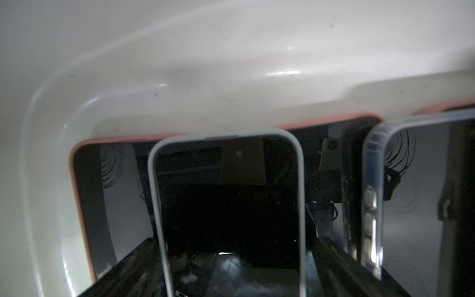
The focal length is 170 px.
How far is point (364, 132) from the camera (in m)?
0.086
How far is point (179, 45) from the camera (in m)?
0.092
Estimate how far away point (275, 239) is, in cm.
8.2
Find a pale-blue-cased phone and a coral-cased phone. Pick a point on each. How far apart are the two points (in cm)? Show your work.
Pale-blue-cased phone: pixel (229, 205), depth ≈ 8.0 cm
Coral-cased phone: pixel (87, 205), depth ≈ 9.1 cm
Difference in the image plane ≈ 7.9 cm
Depth difference = 9.1 − 8.0 = 1.1 cm
Straight-line distance = √(difference in the image plane² + depth difference²) = √(7.9² + 1.1²) = 8.0 cm
